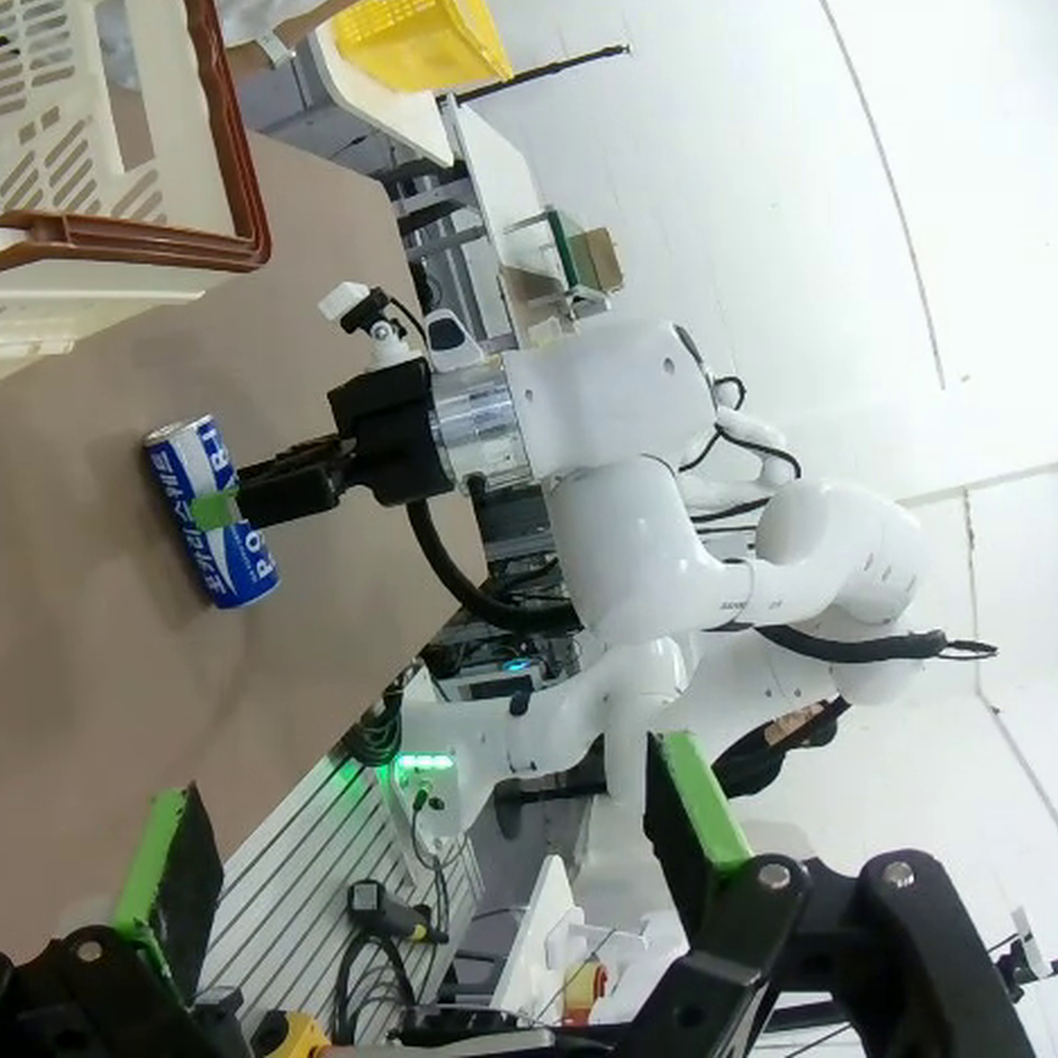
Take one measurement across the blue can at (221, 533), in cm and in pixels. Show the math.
Actual size ≈ 13.6 cm
Endpoints: (174, 424), (250, 601)
Apparent size = √((250 - 174)² + (601 - 424)²) = 193 px
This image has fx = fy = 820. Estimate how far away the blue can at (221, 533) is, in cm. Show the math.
Distance from the camera = focal length × actual size / apparent size = 820 × 13.6 / 193 = 57.8 cm
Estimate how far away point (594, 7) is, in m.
3.741
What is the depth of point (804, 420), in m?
3.879
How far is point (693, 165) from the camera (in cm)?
379.8
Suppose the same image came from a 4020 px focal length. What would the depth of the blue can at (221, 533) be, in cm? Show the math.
Distance from the camera = focal length × actual size / apparent size = 4020 × 13.6 / 193 = 283.3 cm
